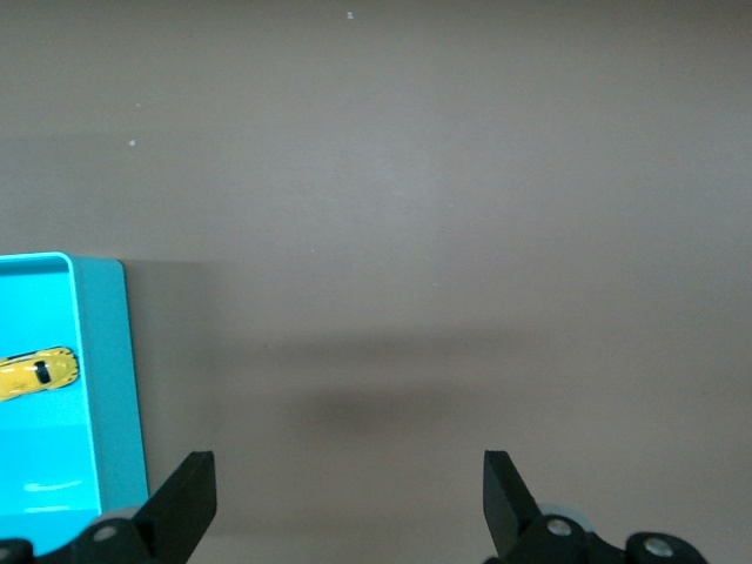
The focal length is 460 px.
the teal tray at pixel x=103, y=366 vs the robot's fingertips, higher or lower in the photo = higher
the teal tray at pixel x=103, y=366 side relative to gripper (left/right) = left
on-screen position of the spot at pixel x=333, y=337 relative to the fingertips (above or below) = above
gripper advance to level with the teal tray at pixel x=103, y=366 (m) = 0.296
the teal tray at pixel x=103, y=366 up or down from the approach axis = down
